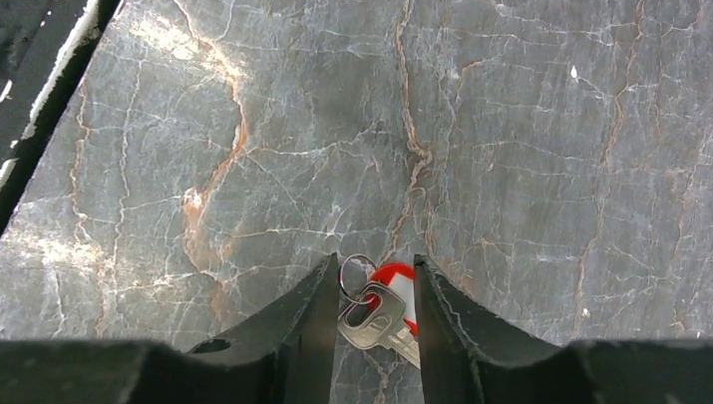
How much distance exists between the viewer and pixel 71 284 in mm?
134

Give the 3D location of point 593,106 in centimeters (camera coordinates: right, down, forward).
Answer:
(10.5, -4.2, 18.5)

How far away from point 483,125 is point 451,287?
84 mm

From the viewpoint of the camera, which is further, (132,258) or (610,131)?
(610,131)

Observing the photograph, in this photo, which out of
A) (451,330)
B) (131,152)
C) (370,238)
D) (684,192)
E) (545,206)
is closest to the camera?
(451,330)

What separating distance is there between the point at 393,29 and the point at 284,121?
0.053 m

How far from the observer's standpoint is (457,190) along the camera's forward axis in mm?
168

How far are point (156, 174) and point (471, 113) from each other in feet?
0.378

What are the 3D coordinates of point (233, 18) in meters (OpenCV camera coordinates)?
(-0.040, -0.060, 0.145)

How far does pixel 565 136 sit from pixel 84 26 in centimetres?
17.9

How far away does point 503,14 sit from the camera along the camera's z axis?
0.172 metres

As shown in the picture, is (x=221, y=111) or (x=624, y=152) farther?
(x=624, y=152)

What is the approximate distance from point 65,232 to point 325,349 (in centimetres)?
8.6

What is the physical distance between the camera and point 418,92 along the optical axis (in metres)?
0.163

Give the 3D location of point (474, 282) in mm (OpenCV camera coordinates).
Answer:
(48, 33, 171)

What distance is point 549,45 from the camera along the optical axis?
17.8cm

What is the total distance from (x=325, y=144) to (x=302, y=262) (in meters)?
0.042

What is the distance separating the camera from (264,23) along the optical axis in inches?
5.81

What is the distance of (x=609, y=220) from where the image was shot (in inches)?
7.44

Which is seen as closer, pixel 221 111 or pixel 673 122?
pixel 221 111

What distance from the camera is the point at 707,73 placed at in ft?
0.669

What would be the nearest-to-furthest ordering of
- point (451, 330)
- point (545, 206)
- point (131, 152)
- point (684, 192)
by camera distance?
1. point (451, 330)
2. point (131, 152)
3. point (545, 206)
4. point (684, 192)

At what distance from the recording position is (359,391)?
0.158 meters
